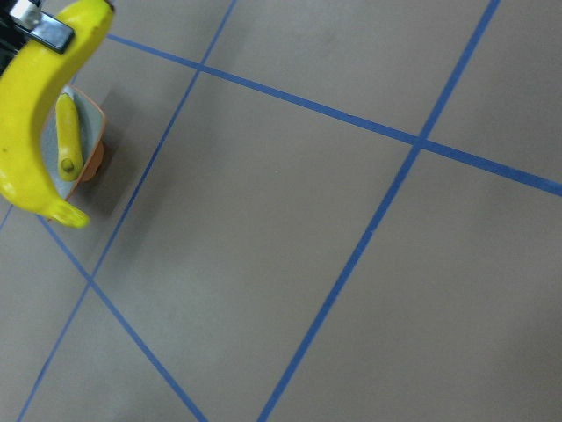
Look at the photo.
Question: What distance is pixel (170,374) from the camera at?
Answer: Measured from the camera, pixel (170,374) is 531 millimeters away.

Question: Quick sanity check: pixel (401,324) more than 600 millimeters out from the camera?
Answer: No

Question: From this vantage point, how far off is pixel (148,77)?
Answer: Along the camera's viewing axis, pixel (148,77) is 734 millimeters out.

